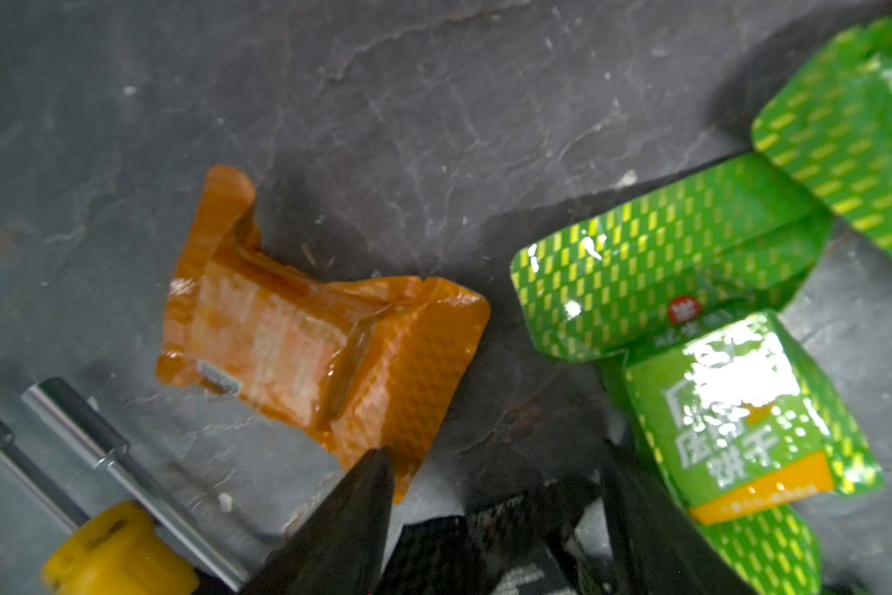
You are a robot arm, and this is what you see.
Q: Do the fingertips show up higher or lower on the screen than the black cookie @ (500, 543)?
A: The fingertips are higher in the picture.
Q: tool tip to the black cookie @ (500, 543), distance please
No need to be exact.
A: That's about 0.02 m.
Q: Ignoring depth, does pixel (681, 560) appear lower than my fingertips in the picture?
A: Yes.
